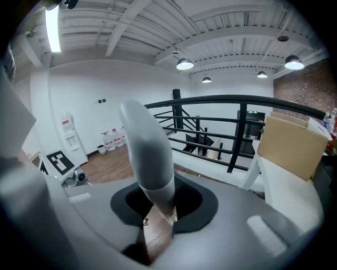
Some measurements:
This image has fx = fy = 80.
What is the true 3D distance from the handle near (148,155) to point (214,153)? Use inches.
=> 206.5
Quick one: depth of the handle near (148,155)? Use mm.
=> 52
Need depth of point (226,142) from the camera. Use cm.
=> 498.0
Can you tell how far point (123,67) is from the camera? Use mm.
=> 1951
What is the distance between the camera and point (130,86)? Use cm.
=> 233.1
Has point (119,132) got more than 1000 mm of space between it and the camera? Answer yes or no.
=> Yes.
